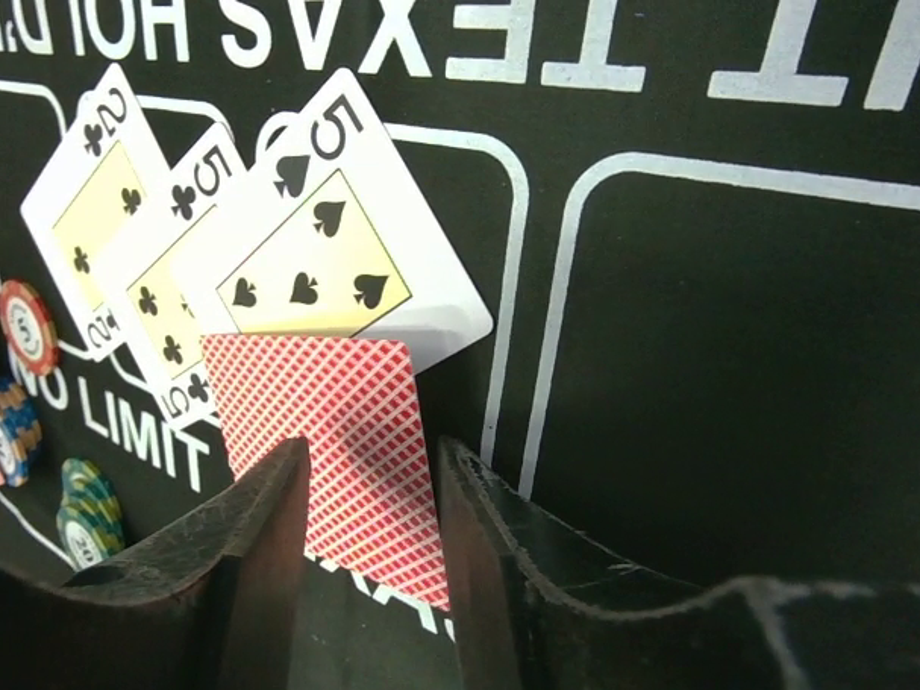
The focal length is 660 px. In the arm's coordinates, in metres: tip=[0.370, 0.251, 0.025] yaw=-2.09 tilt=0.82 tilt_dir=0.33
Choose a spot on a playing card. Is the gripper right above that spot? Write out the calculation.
Playing card: pixel (106, 166)
Spot straight below the gripper: (391, 475)
Offset right in the picture ~ -0.108 m
Offset up in the picture ~ 0.070 m
Picture right, in the arm's axes = (cos(yaw), sin(yaw)) = (cos(-2.09), sin(-2.09)) = (-0.496, -0.868)
Picture up, in the arm's axes = (-sin(yaw), cos(yaw)) = (0.868, -0.496)
Move = offset right * picture right + offset up * picture up = -0.108 * (-0.496, -0.868) + 0.070 * (0.868, -0.496) = (0.114, 0.059) m
New position = tip + move = (0.370, 0.251) + (0.114, 0.059) = (0.484, 0.310) m
Length of the move = sqrt(0.114**2 + 0.059**2) = 0.128 m
Lined up (within 0.02 m)? 0.128 >= 0.02, so no
